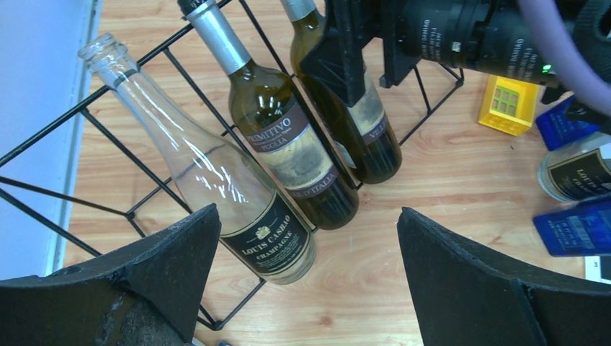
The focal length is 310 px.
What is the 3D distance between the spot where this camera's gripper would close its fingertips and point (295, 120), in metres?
0.168

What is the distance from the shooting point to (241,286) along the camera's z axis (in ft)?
1.349

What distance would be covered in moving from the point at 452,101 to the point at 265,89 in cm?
34.2

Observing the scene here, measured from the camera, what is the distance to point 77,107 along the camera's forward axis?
246 millimetres

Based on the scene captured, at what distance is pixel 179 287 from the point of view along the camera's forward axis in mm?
104

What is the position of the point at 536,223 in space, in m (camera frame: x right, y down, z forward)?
(0.322, 0.069, 0.441)

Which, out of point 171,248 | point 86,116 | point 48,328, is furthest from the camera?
point 86,116

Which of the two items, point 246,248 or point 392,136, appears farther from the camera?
point 392,136

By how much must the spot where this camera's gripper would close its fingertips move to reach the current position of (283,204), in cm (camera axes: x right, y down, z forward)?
(-2.8, 1.3, 18.4)

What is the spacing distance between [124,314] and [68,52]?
2.028ft

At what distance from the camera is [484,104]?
48.1 centimetres

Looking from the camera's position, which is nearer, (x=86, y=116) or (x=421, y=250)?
(x=421, y=250)

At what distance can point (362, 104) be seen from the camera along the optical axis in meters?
0.340

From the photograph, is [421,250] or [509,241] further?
[509,241]

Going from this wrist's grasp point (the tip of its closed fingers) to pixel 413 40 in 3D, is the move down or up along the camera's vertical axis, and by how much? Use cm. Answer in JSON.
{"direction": "up", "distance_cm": 11.3}

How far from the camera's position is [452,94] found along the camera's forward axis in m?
0.501

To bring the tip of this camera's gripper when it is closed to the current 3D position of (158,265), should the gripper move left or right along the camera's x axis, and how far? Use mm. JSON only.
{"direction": "left", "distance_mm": 42}

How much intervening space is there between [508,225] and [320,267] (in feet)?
0.905

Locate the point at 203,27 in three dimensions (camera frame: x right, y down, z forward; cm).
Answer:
(-9.0, -12.4, 25.9)

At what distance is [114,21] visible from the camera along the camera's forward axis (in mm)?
518

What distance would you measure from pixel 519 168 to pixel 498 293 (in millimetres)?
485

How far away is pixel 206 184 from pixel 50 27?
438 millimetres

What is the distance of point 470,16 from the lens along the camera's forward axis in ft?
0.624

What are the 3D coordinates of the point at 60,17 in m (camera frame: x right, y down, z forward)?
(-0.406, -0.256, 0.498)

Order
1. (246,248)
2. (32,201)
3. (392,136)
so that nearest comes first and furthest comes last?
(246,248)
(392,136)
(32,201)

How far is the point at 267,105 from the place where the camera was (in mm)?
291

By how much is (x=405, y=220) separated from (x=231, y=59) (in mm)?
217
